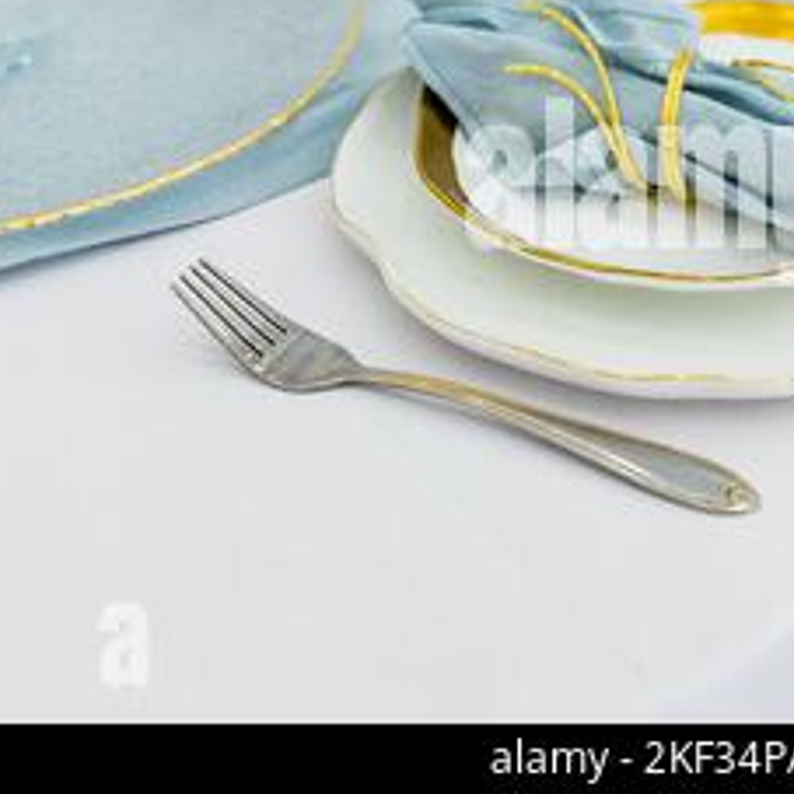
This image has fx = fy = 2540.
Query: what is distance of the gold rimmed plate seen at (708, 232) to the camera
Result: Around 92 centimetres
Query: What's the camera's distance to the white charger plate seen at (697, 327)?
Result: Around 88 centimetres
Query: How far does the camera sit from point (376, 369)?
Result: Around 88 centimetres
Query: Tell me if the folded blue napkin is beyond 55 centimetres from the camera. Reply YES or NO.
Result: YES
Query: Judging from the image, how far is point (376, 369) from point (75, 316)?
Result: Around 12 centimetres
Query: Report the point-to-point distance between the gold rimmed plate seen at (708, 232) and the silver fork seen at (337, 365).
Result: Around 14 centimetres
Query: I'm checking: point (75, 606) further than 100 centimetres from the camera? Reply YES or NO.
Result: NO
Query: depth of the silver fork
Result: Around 88 centimetres
